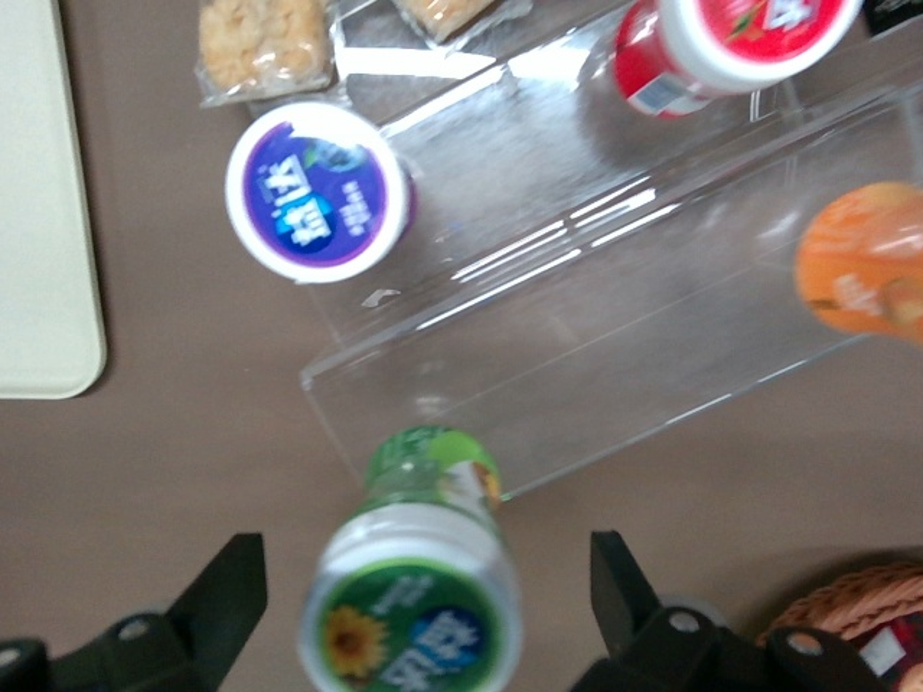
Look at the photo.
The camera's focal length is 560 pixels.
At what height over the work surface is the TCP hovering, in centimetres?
The drop is 20.6 cm.
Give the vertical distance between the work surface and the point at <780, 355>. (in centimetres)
Its height is 14.8 cm.
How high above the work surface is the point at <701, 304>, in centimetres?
It's 14.7 cm up.
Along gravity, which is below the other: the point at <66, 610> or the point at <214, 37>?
The point at <66, 610> is lower.
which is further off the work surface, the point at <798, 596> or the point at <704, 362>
The point at <704, 362> is higher.
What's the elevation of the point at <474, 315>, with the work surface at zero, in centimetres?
Its height is 14.6 cm.
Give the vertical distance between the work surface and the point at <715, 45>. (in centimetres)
It's 17.0 cm up.
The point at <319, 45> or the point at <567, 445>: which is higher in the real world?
It's the point at <567, 445>.
